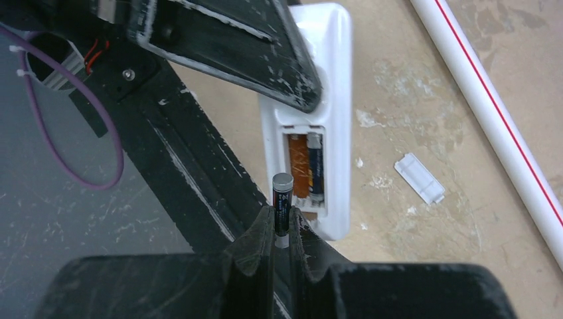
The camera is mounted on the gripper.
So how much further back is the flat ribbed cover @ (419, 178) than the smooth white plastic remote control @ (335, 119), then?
6.5 inches.
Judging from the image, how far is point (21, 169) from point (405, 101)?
18.7 inches.
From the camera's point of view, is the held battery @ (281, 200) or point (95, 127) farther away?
Point (95, 127).
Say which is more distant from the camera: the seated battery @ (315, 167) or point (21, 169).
Point (21, 169).
